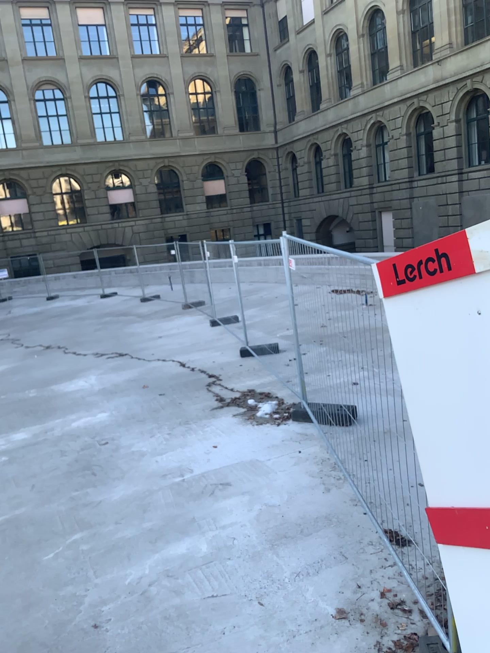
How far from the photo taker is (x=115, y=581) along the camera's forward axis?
3.57 m

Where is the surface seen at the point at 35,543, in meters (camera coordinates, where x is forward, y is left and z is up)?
(4.11, 1.57, -1.69)

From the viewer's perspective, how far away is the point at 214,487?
4578 millimetres

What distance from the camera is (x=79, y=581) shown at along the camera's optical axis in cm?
362

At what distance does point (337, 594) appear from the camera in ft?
10.7

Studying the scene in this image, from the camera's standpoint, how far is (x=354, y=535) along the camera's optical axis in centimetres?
379

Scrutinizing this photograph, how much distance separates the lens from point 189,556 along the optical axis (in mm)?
3736

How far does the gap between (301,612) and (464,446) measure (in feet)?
5.83

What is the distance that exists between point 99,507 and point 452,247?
12.1ft

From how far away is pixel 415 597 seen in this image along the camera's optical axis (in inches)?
124

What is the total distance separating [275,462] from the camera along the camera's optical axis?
16.0 ft

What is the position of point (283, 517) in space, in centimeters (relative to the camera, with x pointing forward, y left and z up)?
(406, -29, -148)

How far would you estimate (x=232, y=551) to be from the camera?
3746mm

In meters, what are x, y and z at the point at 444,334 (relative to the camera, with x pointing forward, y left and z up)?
(1.98, -0.73, -0.05)

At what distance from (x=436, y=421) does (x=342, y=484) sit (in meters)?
2.59
